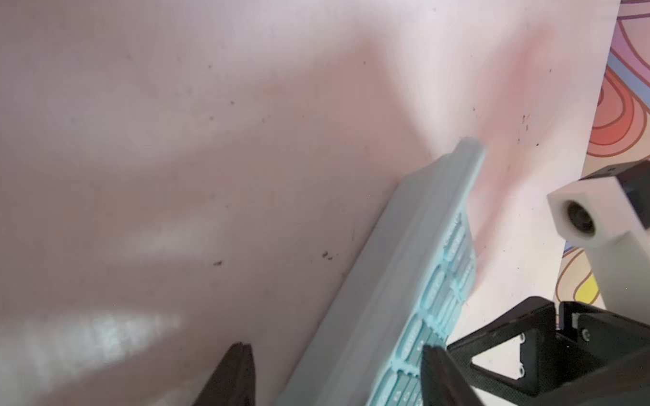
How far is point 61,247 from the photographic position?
7.0 cm

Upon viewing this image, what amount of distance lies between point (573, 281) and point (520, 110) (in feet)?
1.698

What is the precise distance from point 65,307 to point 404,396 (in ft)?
0.342

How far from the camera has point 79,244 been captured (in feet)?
0.237

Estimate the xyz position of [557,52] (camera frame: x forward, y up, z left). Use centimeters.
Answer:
(24.5, 11.8, -19.5)

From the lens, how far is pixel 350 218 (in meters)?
0.125

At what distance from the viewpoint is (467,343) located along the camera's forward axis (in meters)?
0.204

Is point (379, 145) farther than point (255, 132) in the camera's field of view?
Yes

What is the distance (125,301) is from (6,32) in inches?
2.11

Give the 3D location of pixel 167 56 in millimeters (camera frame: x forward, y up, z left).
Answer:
(70, 29, 33)

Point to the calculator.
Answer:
(393,289)

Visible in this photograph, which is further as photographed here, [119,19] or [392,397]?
[392,397]

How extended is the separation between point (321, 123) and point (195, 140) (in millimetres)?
38

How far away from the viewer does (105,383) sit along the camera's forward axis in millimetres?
84

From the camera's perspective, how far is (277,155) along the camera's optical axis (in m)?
0.095

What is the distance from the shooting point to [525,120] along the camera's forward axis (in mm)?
227

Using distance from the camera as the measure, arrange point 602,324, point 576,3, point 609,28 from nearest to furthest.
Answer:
1. point 602,324
2. point 576,3
3. point 609,28

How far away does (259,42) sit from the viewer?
81 mm
